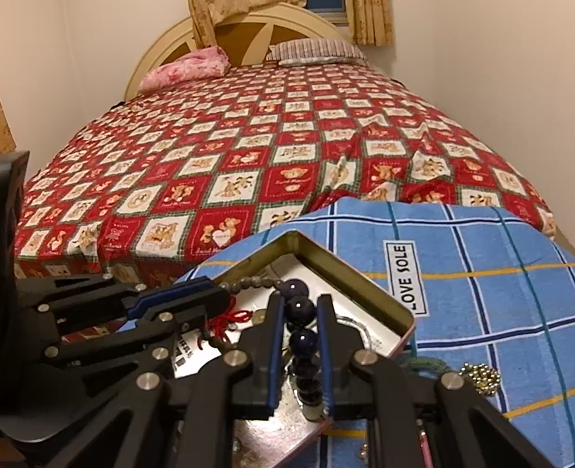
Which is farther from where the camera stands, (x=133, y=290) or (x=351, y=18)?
(x=351, y=18)

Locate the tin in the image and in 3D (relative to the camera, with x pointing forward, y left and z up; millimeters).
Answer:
(352, 274), at (246, -57, -36)

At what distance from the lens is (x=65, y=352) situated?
8.5 centimetres

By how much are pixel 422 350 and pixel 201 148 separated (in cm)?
59.4

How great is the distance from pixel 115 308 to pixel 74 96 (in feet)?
9.313

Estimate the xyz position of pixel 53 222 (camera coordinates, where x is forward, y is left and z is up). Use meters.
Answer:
(0.481, 0.529, 0.025)

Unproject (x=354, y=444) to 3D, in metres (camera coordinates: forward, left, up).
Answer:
(0.167, -0.049, -0.159)

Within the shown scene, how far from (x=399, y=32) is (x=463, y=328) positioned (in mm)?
2336

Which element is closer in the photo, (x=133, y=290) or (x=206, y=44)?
(x=133, y=290)

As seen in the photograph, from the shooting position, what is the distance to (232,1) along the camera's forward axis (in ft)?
4.922

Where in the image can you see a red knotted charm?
(231, 317)

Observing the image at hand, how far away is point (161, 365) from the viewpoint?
0.320 feet

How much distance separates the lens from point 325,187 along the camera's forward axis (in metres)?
0.415

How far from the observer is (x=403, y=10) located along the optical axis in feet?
5.153

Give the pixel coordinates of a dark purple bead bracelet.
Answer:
(301,309)

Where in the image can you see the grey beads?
(254, 282)

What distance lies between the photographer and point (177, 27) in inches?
63.59

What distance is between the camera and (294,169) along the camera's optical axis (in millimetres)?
471

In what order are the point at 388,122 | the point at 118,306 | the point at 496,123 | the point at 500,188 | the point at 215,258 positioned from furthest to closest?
1. the point at 496,123
2. the point at 388,122
3. the point at 500,188
4. the point at 215,258
5. the point at 118,306

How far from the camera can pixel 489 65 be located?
117.3cm

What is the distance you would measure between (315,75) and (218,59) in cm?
79.9
